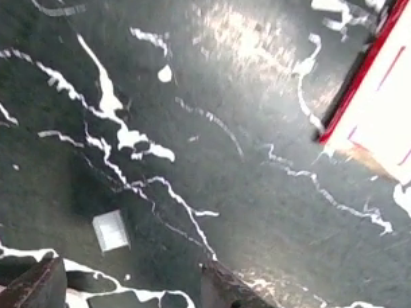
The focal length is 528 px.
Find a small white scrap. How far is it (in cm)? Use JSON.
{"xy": [111, 229], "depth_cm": 23.7}
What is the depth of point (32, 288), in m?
0.116
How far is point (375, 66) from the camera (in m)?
0.207
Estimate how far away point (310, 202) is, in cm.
23.2
